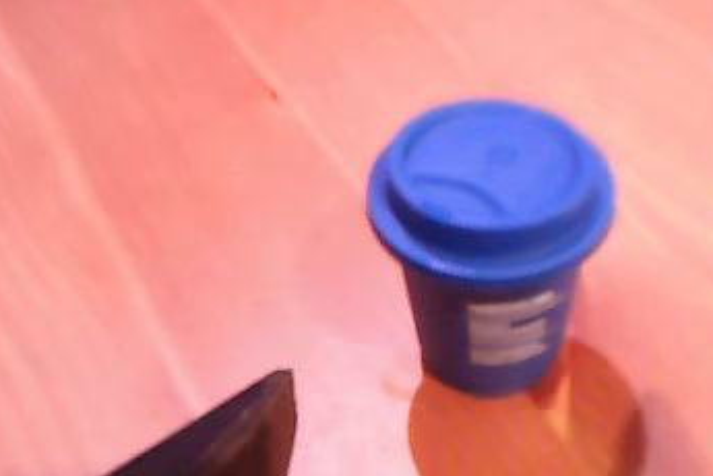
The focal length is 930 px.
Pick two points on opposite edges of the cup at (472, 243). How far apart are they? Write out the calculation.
Physical size ≈ 4.7 cm
Opposite edges: (424, 366), (527, 107)
Size in pixels = √((527 − 424)² + (366 − 107)²) = 279 px
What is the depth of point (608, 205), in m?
0.13
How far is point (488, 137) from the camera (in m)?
0.14
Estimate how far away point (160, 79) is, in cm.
21.7
